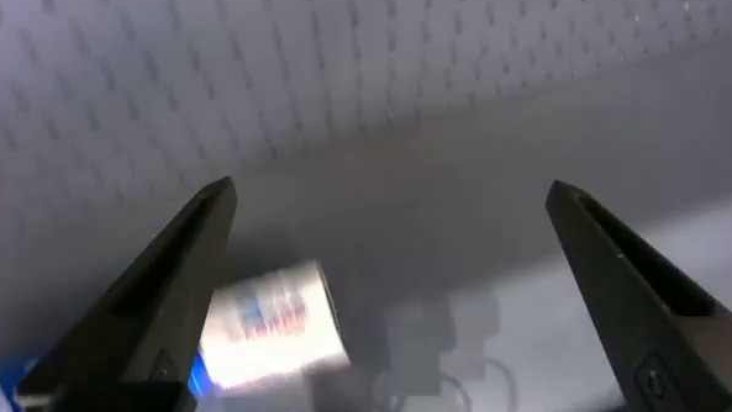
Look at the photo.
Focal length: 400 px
is the surface at (149, 221) more distant from the lens than the surface at (559, 403) yes
Which object, the surface at (228, 347) or the surface at (657, 220), has more distance to the camera? surface at (657, 220)
Give me the range from the camera to the surface at (520, 296). Give it in m. 0.269
Tell me how far into the scene the surface at (479, 407) sits, measured from the camera. Give it in m. 0.232
Checking: how far is the surface at (501, 200) from my camera right now? Give it in m. 0.315
